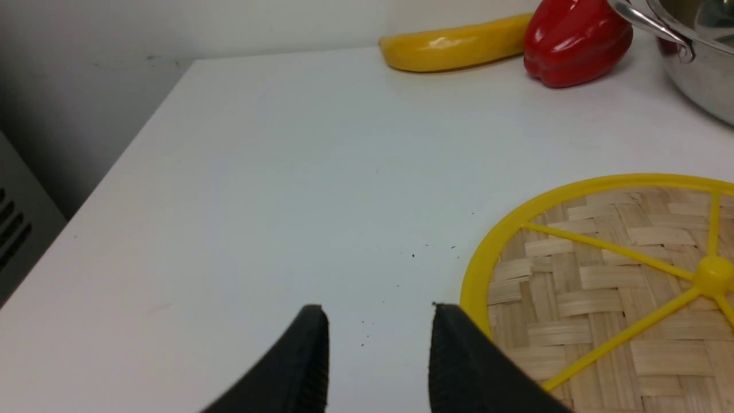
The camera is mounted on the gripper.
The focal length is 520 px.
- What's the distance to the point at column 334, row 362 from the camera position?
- 276mm
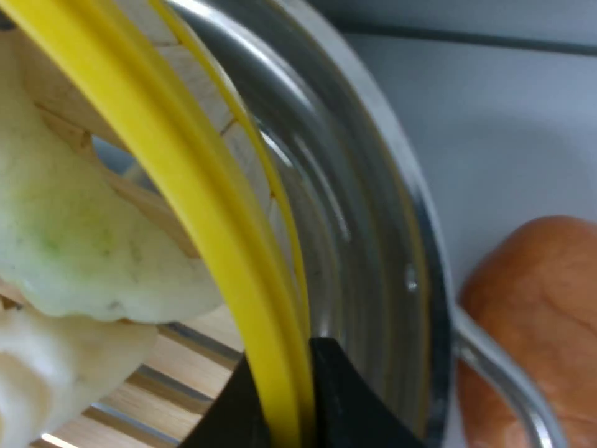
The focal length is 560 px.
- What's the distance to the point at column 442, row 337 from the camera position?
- 160mm
